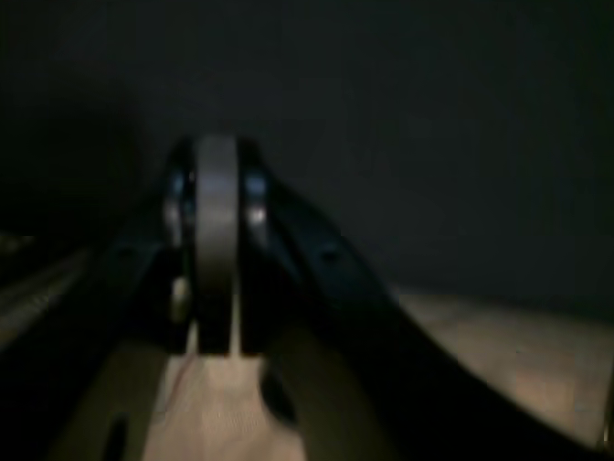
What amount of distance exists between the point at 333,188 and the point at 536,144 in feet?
0.243

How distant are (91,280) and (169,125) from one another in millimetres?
109

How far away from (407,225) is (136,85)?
107 millimetres

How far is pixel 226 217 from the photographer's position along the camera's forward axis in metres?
0.090

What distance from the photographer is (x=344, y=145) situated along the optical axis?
180mm

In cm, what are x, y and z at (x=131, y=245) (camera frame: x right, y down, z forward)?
(-2.9, 0.2, 7.9)

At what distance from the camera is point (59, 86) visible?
16.2 cm

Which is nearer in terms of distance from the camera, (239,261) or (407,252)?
(239,261)

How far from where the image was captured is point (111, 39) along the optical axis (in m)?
0.163

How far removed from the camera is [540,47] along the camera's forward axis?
0.189 m

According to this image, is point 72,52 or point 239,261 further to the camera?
point 72,52

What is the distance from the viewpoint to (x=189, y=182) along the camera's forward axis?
0.094 m

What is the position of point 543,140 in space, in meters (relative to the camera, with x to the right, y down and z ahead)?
(0.082, -0.032, 0.193)

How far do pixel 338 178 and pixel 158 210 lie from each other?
102 mm

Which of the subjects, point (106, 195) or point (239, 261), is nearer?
point (239, 261)

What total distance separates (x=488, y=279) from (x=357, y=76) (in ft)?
0.284

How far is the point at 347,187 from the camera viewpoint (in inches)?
7.14

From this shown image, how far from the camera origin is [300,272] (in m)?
0.079

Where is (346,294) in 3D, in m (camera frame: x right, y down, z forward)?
(0.005, 0.009, 0.073)

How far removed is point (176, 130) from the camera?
0.557 ft

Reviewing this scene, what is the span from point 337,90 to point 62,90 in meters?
0.096
